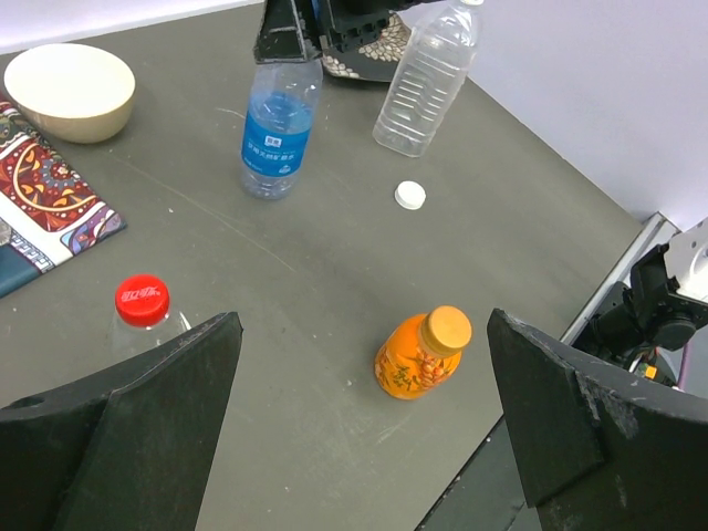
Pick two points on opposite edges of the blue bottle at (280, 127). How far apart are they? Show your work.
Physical span ~ 6.3 cm
Edge pixels: (246, 120), (309, 133)
Span in pixels = sqrt((309 - 246)**2 + (133 - 120)**2) = 64 px
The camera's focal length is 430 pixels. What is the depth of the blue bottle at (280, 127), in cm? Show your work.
Depth = focal length * physical span / span in pixels = 430 * 6.3 / 64 = 42.3 cm
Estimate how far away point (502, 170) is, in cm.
67.2
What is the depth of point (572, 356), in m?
0.100
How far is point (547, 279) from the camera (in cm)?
57.9
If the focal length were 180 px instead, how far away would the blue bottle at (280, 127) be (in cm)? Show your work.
Depth = focal length * physical span / span in pixels = 180 * 6.3 / 64 = 17.7 cm
